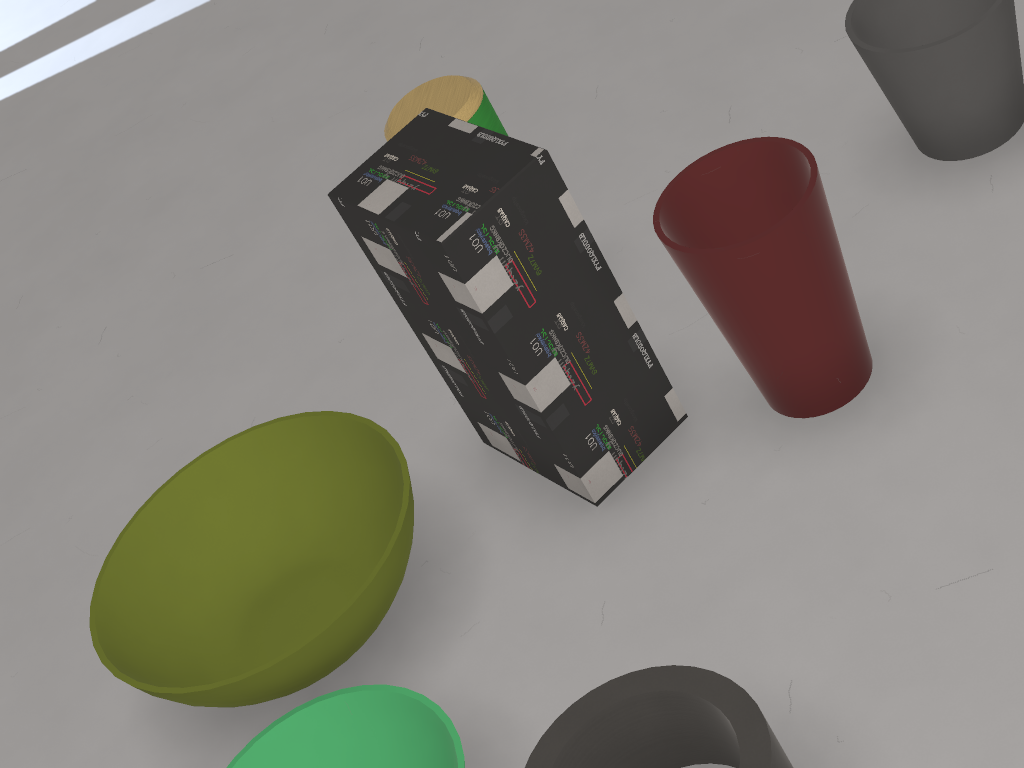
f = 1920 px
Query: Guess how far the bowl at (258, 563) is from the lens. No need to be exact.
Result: ~94 cm
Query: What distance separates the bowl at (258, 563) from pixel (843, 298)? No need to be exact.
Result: ~32 cm
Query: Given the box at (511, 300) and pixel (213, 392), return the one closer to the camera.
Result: the box at (511, 300)
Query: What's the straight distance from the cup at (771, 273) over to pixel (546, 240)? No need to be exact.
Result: ~10 cm
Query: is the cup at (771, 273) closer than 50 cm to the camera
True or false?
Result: false
